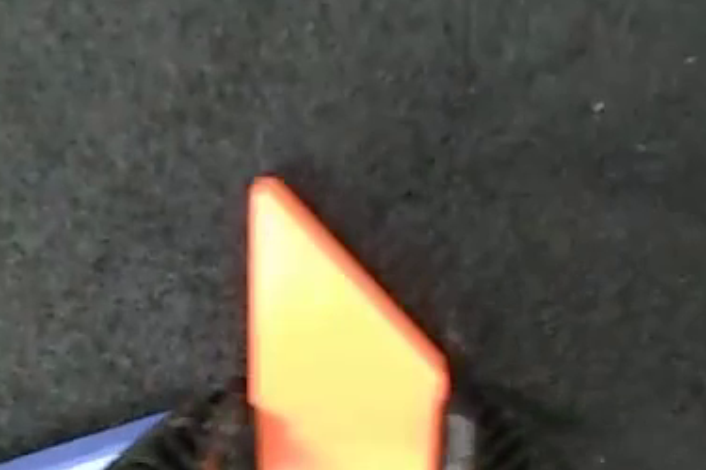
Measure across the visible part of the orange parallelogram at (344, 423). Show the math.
Real size: about 2.6 cm
Edges: (256, 423), (443, 423)
Apparent size = 443 - 256 = 187 px
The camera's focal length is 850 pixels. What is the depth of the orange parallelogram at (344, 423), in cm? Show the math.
Distance from the camera = focal length * real size / apparent size = 850 * 2.6 / 187 = 11.8 cm
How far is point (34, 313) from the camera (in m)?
0.119
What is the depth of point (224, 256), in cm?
11.5
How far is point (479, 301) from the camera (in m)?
0.116
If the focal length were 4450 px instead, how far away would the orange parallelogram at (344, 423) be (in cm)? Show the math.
Distance from the camera = focal length * real size / apparent size = 4450 * 2.6 / 187 = 61.9 cm
